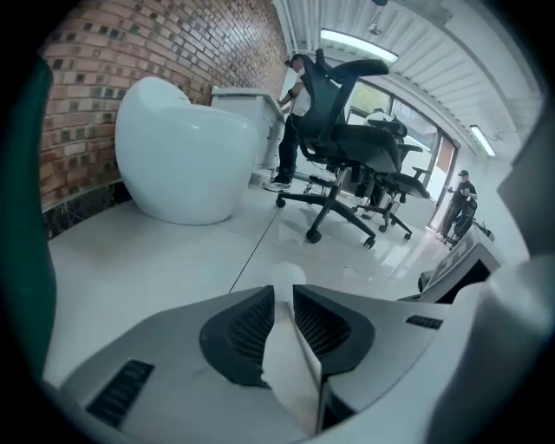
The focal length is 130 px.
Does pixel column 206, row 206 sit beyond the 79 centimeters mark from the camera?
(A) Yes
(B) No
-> (B)
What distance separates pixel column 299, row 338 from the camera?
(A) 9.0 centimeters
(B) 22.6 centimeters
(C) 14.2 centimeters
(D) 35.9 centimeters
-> (B)
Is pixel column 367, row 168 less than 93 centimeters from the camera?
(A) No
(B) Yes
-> (B)
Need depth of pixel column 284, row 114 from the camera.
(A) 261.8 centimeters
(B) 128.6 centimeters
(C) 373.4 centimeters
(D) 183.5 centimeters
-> (B)
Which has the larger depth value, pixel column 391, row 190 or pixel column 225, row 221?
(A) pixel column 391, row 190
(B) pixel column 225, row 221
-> (A)
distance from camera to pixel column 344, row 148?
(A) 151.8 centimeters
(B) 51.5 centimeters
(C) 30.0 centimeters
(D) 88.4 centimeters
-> (B)
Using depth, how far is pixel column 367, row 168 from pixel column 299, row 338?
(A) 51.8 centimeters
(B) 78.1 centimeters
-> (B)
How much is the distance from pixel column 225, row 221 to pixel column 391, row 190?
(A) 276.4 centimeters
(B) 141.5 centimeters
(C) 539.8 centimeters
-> (B)
